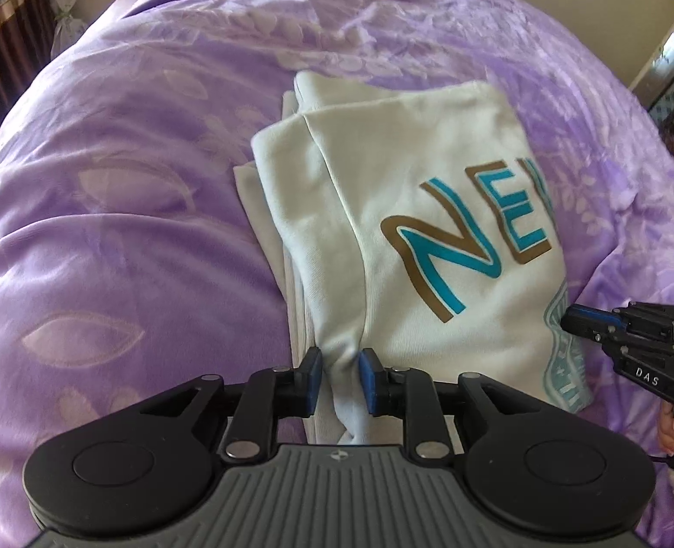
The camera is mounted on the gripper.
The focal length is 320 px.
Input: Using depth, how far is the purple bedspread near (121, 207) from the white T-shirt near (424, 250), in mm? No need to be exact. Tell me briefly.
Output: Just about 179 millimeters.
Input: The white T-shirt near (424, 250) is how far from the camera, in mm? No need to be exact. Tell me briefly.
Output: Looks like 179 millimeters.
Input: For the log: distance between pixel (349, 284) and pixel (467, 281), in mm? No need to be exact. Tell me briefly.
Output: My estimate is 74 millimeters.
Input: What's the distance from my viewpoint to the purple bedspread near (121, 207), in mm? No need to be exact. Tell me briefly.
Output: About 154 millimeters.
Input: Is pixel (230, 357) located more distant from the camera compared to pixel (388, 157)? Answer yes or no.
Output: No
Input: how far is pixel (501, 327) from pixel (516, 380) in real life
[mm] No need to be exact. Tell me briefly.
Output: Around 36 millimeters.
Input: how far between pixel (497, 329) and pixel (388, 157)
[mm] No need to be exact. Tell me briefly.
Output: They're about 132 millimeters apart.
